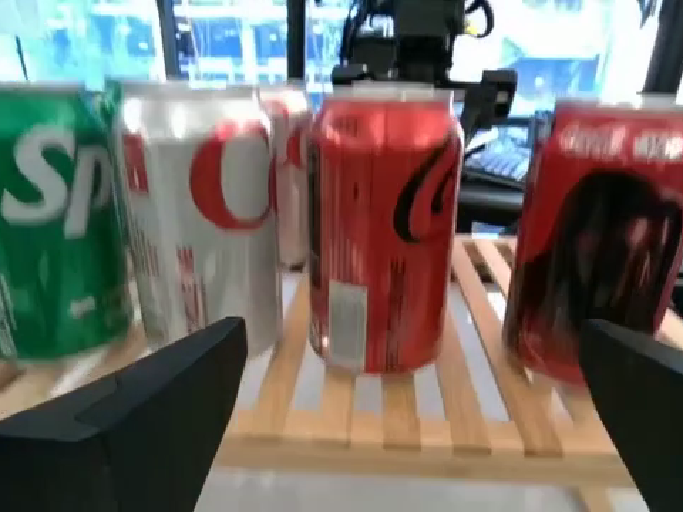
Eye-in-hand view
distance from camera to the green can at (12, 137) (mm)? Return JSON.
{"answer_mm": 169}

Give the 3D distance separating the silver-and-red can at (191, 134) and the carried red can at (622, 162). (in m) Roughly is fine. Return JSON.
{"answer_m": 0.16}

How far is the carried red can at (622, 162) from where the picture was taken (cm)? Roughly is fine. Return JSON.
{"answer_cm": 16}

